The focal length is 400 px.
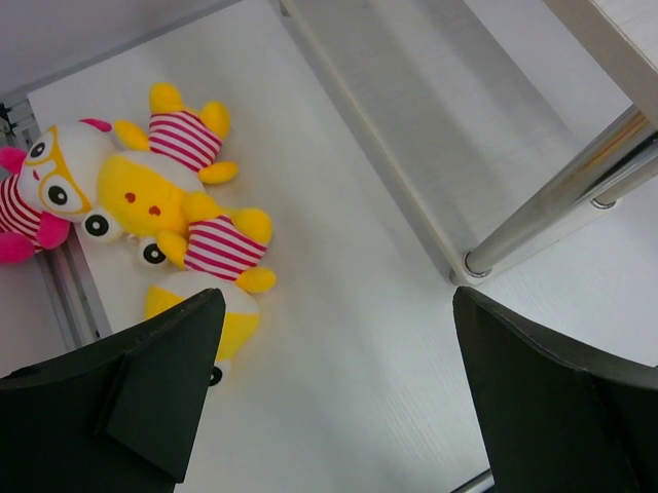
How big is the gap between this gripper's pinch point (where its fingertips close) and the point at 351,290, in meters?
0.326

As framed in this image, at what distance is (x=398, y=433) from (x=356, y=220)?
247 mm

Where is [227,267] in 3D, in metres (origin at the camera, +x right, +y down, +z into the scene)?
(-0.112, 0.022, 0.423)

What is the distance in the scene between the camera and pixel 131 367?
0.085 metres

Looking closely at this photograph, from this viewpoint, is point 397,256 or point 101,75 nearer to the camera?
point 397,256

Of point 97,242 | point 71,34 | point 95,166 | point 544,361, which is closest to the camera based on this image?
point 544,361

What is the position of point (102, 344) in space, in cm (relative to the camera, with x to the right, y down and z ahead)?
(-5.4, 2.3, 9.2)

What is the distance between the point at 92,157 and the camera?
44.9 cm

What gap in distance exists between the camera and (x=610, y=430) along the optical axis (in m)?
0.063

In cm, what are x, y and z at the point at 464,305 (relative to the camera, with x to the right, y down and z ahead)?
(4.5, 2.0, 13.8)

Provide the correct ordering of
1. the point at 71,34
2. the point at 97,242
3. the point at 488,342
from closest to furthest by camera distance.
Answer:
the point at 488,342
the point at 97,242
the point at 71,34

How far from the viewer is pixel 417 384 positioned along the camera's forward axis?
440 millimetres

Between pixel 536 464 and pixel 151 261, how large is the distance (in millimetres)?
440

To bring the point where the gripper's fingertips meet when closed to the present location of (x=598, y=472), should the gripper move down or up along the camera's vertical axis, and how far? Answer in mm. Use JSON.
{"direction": "down", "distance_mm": 20}

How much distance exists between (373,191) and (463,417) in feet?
0.918

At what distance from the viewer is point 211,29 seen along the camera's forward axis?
0.591 meters

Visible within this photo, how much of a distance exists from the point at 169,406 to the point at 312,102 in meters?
0.506

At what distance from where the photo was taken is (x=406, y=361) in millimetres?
448

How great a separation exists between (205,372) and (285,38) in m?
0.568

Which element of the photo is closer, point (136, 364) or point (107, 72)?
point (136, 364)

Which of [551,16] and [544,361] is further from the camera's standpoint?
[551,16]

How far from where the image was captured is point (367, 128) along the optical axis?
465 mm

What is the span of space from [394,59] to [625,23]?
1.216ft

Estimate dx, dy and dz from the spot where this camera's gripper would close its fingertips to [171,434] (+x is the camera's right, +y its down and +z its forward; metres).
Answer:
(-0.044, 0.030, -0.045)

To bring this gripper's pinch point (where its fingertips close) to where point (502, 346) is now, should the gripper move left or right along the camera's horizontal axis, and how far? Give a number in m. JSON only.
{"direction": "right", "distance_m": 0.043}

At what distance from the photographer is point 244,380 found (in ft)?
1.469

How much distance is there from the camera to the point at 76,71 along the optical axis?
22.79 inches
